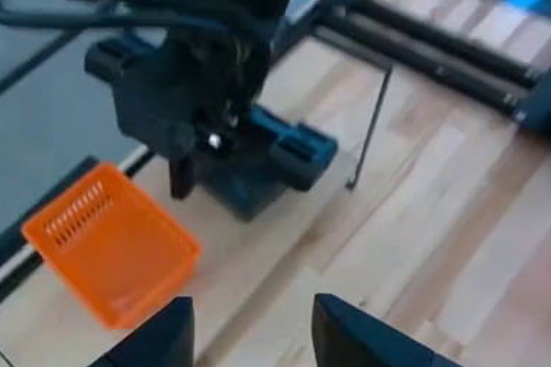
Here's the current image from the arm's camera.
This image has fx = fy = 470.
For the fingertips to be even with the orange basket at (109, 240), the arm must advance 0.396 meters.
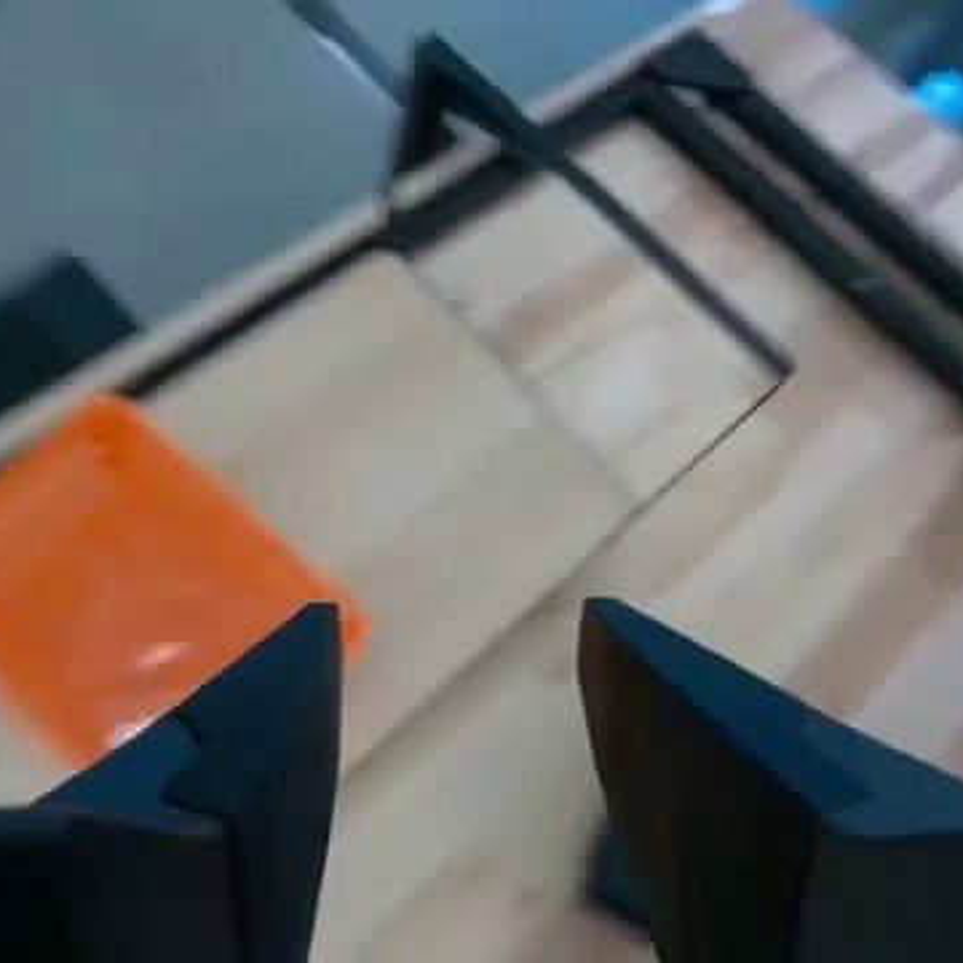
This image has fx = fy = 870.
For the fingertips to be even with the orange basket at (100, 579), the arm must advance 0.264 meters.
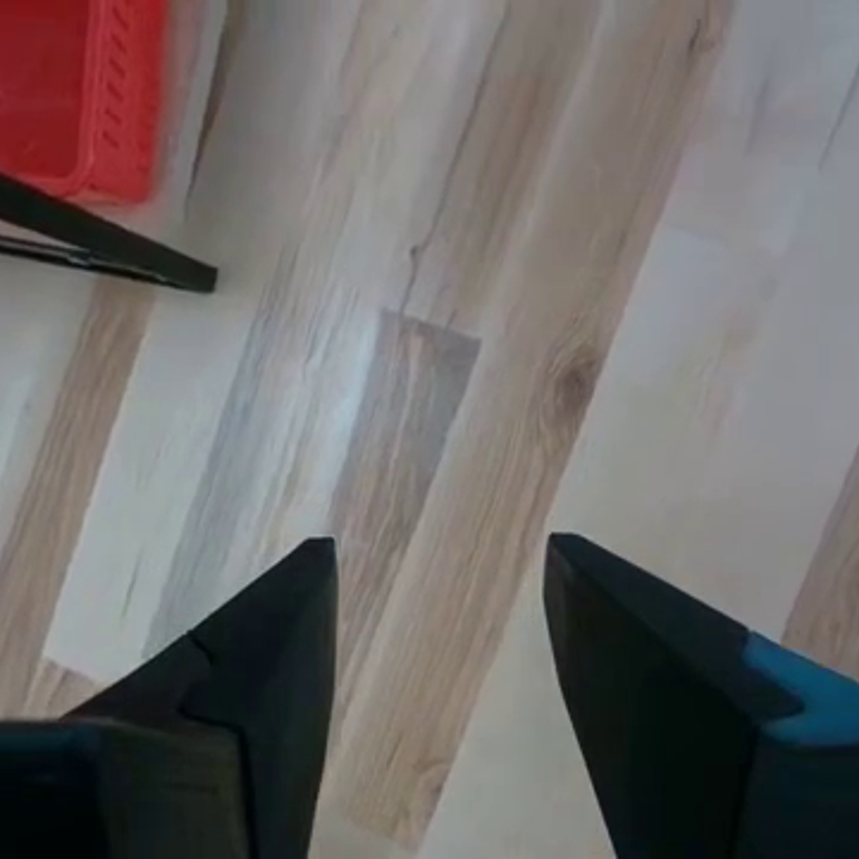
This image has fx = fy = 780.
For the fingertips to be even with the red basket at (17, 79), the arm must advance 0.247 meters.
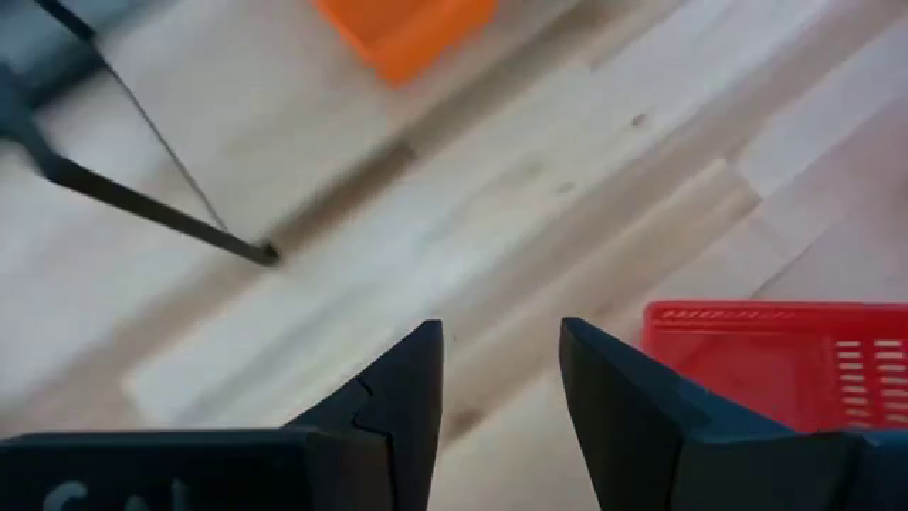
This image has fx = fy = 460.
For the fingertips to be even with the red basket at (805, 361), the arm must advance 0.167 meters.
